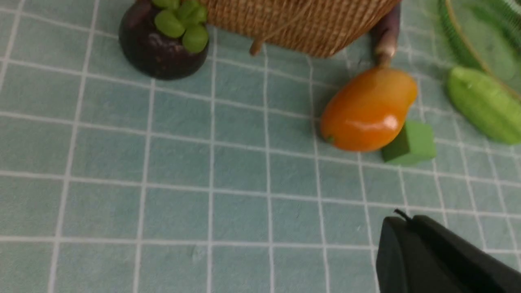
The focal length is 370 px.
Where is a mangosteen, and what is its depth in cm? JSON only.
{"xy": [163, 33], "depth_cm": 29.1}
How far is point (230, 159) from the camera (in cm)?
31.1
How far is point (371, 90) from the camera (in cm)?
33.5
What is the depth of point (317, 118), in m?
0.38
